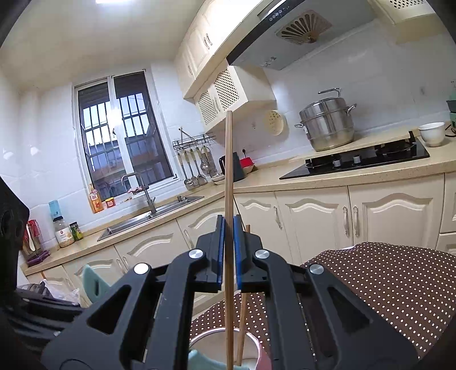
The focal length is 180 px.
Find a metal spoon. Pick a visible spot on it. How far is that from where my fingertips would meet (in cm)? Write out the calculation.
Where the fingertips would meet: at (230, 224), depth ≈ 12.9 cm
Metal spoon: at (193, 179), depth ≈ 166.6 cm
Forward = object depth - fingertip depth = 166.6 - 12.9 = 153.7 cm
Right of the fingertips ≈ -33.5 cm
Down from the fingertips ≈ -0.5 cm
Total distance = sqrt(forward^2 + right^2 + down^2) = sqrt(153.7^2 + (-33.5)^2 + (-0.5)^2) = 157.3 cm
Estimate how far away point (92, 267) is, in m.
0.683
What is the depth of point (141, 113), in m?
1.572
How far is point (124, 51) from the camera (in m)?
1.212
